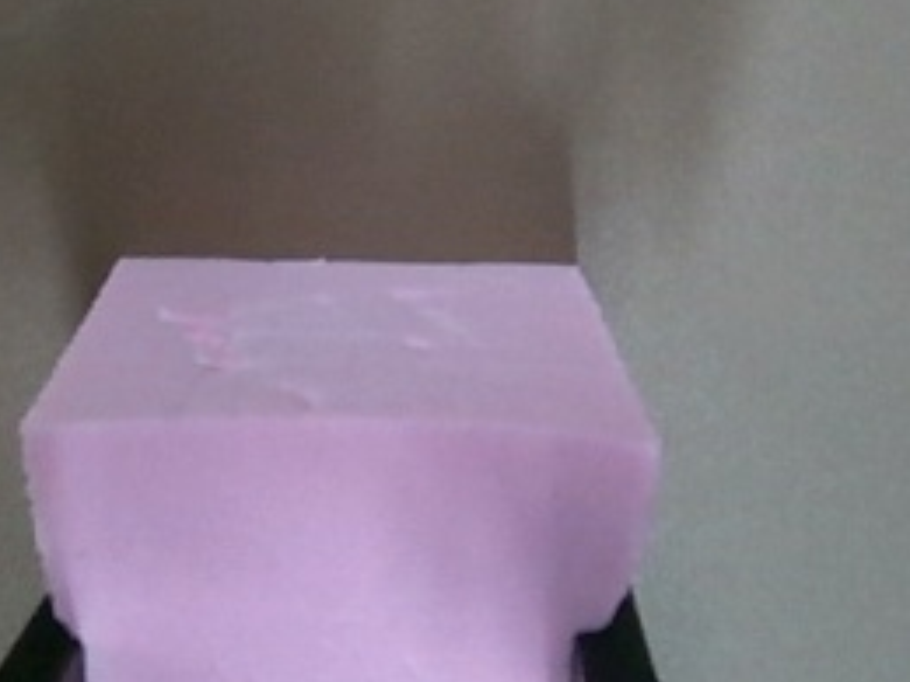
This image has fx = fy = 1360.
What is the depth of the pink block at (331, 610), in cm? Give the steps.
Physical size ≈ 5.6 cm
Endpoints: (61, 610), (610, 610)
Apparent size = 610 − 61 = 549 px
Depth = focal length × physical size ÷ apparent size = 1360 × 5.6 ÷ 549 = 13.9 cm
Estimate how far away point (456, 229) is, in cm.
18.6
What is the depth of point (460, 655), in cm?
13.8
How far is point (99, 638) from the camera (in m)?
0.139
